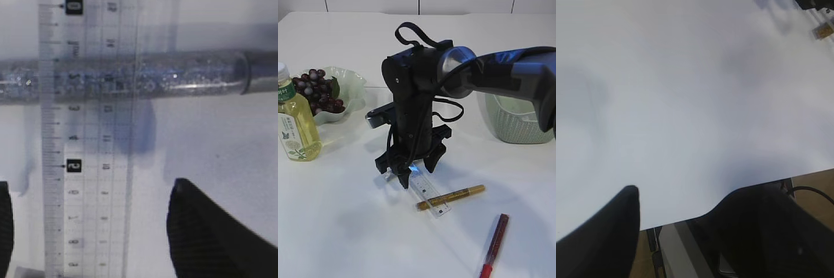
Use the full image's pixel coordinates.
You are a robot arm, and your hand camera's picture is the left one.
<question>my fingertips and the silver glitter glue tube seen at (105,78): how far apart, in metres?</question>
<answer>0.039</answer>
